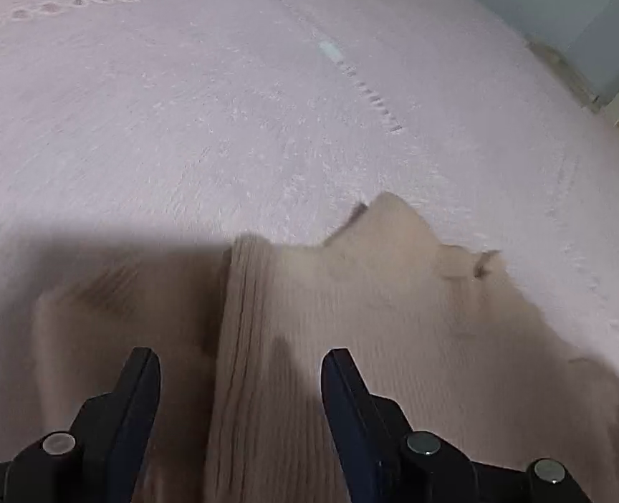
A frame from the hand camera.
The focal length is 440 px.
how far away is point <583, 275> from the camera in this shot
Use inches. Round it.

17 in.

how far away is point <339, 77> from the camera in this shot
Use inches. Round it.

15 in.

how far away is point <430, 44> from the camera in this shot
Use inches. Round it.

23 in.

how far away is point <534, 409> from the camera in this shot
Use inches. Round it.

10 in.

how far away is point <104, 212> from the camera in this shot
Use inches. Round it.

7 in.

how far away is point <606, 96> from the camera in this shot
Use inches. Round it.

68 in.

